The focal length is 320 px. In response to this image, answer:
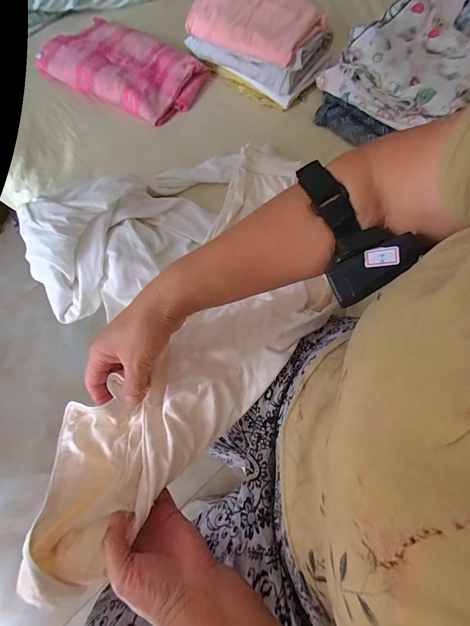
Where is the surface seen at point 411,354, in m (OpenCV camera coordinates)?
(0.090, 0.021, 0.166)

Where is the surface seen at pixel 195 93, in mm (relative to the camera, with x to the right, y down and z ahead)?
(-91, -509, 753)

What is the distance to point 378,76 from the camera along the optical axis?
2.176 feet

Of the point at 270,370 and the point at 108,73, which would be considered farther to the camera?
the point at 108,73

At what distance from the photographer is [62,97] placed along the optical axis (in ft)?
2.416

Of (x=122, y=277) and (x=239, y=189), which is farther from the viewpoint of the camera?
(x=239, y=189)

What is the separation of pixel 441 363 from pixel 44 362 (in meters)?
1.051

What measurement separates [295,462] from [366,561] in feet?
0.428

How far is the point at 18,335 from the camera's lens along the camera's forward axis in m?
0.999

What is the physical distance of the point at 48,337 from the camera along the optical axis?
0.995m

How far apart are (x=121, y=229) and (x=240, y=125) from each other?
402 millimetres

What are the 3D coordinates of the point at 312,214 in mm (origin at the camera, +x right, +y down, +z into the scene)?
(63, -79, 262)

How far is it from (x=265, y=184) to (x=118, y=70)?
43.8cm

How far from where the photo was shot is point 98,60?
0.725m

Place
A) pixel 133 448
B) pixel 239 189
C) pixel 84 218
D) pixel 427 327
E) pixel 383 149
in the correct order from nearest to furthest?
pixel 427 327, pixel 383 149, pixel 133 448, pixel 84 218, pixel 239 189

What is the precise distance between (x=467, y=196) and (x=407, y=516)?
0.185m

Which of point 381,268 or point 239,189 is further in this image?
point 239,189

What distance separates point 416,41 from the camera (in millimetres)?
693

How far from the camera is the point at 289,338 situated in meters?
0.373

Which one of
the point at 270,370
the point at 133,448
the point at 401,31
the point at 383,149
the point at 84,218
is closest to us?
the point at 383,149

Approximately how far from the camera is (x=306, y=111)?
29.42 inches

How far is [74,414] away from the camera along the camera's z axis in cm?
34.0

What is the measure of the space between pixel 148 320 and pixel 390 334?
19.2 cm
